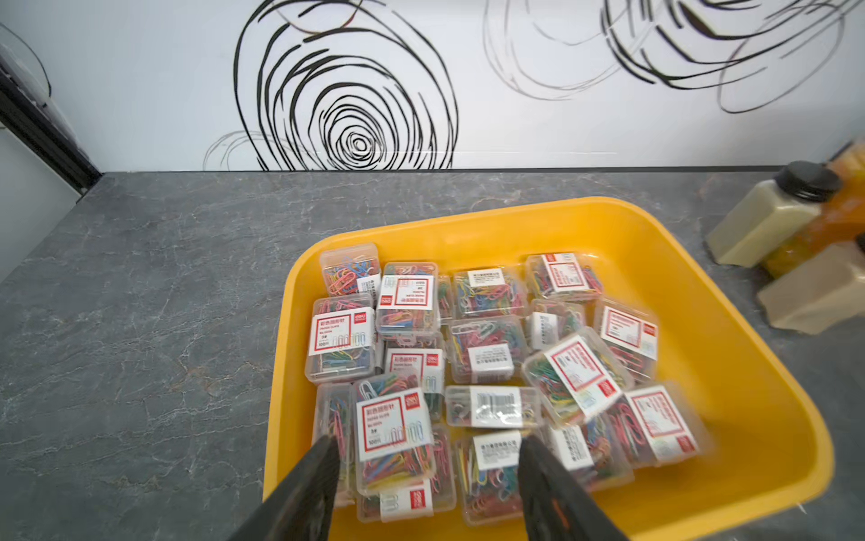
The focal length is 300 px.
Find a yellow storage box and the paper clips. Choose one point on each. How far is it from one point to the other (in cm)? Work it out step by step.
Yellow storage box: at (655, 243), depth ≈ 29.1 cm
Paper clips: at (486, 346), depth ≈ 26.5 cm
Difference in the image plane ≈ 18.9 cm
Depth difference = 29.1 − 26.5 = 2.6 cm
Straight-line distance = √(difference in the image plane² + depth difference²) = √(18.9² + 2.6²) = 19.1 cm
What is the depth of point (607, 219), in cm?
31.7
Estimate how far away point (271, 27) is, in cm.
36.5
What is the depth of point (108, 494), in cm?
23.2
